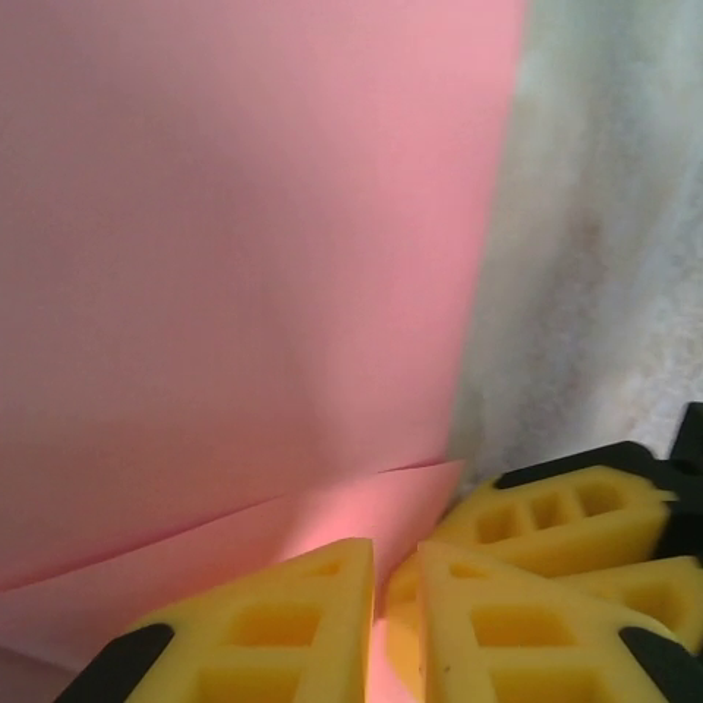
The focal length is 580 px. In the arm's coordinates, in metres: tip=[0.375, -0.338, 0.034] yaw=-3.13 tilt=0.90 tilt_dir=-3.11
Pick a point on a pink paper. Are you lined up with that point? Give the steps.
Pink paper: at (211, 208)
Spot straight below the gripper: (319, 520)
Error right in the picture: about -0.013 m
Error up in the picture: about 0.057 m
Picture right, in the arm's axes = (cos(yaw), sin(yaw)) = (cos(-3.13), sin(-3.13)) = (-1.000, -0.012)
Picture up, in the arm's axes = (-sin(yaw), cos(yaw)) = (0.012, -1.000)
Move = error right * picture right + error up * picture up = -0.013 * (-1.000, -0.012) + 0.057 * (0.012, -1.000) = (0.014, -0.057) m
Target = tip + move = (0.375, -0.338) + (0.014, -0.057) = (0.389, -0.395) m
Distance to move = sqrt(0.014^2 + (-0.057)^2) = 0.059 m
Lined up (within 0.02 m)? 0.059 >= 0.02, so no
